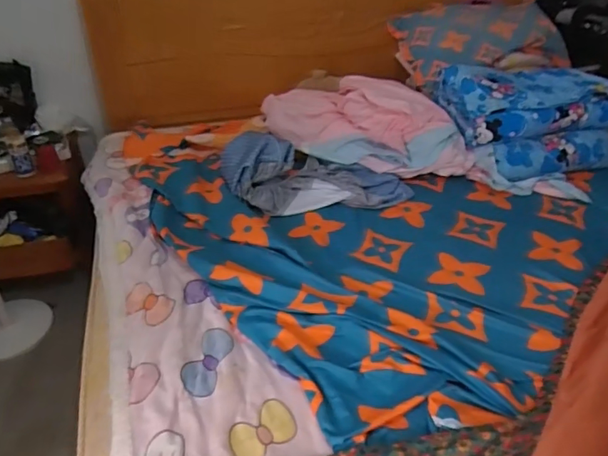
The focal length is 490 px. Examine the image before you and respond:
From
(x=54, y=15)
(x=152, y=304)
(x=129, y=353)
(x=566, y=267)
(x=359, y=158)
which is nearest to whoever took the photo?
(x=129, y=353)

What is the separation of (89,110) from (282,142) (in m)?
1.027

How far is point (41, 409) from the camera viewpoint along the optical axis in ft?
4.944

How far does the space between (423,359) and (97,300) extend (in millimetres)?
827

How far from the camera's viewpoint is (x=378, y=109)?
1.669m

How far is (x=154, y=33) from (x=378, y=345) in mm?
1490

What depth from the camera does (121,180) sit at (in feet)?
5.499

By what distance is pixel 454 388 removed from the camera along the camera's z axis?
40.05 inches

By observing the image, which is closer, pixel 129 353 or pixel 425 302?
pixel 129 353

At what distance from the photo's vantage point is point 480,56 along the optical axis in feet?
6.521

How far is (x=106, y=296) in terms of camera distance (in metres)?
1.258

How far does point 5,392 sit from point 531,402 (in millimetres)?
1530

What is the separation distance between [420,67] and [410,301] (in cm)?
113.5

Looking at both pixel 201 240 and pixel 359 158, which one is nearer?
pixel 201 240

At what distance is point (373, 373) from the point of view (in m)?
1.063

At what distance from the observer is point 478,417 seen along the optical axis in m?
0.974

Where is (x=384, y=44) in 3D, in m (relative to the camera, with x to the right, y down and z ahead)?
(0.347, -0.792, 2.110)

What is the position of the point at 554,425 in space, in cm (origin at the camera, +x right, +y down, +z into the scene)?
(41.7, 32.9, 81.4)

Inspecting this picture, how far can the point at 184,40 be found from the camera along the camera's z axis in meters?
1.940

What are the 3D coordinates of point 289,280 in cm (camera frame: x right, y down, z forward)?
(-3.9, 13.8, 129.0)

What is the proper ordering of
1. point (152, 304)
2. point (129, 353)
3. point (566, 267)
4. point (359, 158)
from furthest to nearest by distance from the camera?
1. point (359, 158)
2. point (566, 267)
3. point (152, 304)
4. point (129, 353)

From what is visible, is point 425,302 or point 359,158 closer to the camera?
point 425,302

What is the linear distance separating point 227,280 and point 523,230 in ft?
3.007
